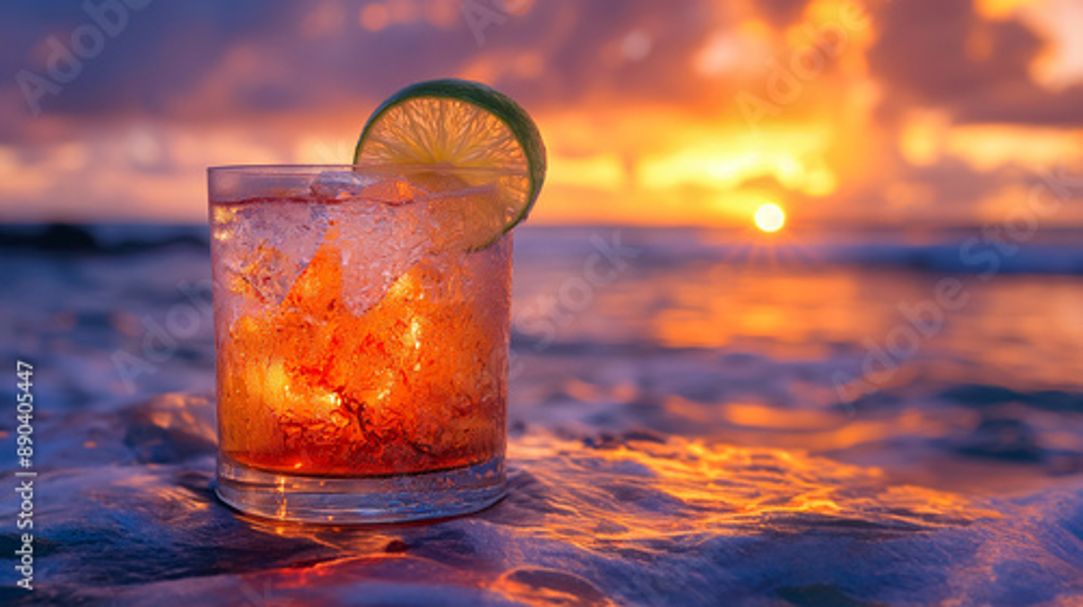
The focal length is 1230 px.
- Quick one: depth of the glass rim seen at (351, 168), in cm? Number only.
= 32.2
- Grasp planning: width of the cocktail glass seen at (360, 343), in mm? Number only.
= 78
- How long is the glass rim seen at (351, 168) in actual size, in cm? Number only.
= 8.4
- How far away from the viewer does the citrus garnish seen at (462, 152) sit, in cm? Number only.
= 34.9
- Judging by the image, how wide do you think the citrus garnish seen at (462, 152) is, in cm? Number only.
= 5.0
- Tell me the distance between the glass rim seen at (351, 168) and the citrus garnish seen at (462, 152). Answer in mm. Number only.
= 39
